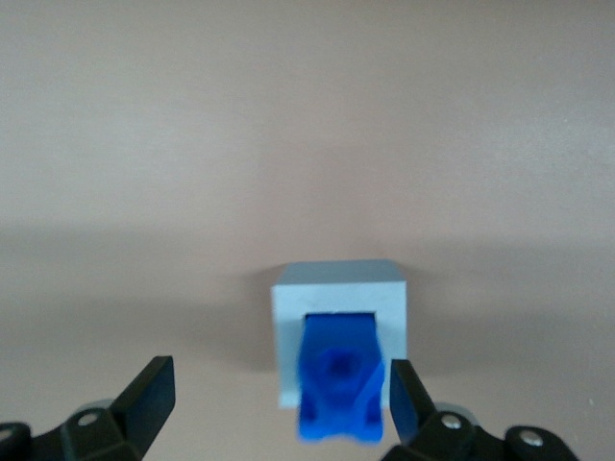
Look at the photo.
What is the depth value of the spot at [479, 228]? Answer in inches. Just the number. 12.8
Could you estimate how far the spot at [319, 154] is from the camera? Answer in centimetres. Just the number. 32.8
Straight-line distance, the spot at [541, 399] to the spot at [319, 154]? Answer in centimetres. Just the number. 30.4
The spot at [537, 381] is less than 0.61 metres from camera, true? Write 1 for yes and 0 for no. 1
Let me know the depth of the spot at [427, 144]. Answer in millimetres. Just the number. 322
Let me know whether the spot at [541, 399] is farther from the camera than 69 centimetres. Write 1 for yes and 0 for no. 0
